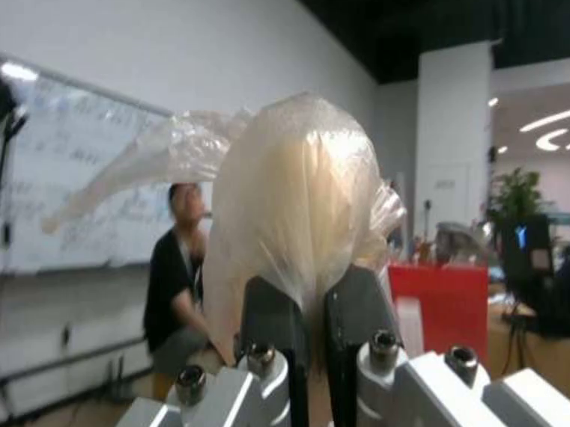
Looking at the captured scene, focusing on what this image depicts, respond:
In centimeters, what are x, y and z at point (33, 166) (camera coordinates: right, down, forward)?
(-144.7, -20.4, 204.9)

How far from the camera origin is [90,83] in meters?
2.391

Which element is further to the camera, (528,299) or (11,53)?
(11,53)

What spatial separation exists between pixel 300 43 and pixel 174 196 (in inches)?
111.72

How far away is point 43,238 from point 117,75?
0.976 metres

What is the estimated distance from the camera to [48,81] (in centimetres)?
211.9

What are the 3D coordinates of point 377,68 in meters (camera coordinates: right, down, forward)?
(1.493, -1.749, 5.999)

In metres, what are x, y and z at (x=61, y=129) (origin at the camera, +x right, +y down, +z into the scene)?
(-1.353, -0.380, 2.170)

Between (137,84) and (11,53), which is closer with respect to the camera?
(11,53)

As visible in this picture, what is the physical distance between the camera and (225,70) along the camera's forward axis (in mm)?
3364

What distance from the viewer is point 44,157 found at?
2.097m

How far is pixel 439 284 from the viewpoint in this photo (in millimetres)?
270

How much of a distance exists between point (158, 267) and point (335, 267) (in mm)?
1932

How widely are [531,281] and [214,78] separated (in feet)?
8.903

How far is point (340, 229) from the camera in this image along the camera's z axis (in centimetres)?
11.9

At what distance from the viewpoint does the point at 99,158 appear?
7.734ft

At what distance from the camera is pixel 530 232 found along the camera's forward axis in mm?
1227

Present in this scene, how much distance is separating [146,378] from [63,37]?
1946mm

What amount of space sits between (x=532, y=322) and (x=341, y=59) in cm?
419.4

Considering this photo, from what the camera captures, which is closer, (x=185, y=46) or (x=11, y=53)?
(x=11, y=53)

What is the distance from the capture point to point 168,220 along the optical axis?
282.2 cm

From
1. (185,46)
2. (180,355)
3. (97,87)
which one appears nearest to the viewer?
(180,355)

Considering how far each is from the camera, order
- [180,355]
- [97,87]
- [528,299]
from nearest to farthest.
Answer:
[528,299], [180,355], [97,87]
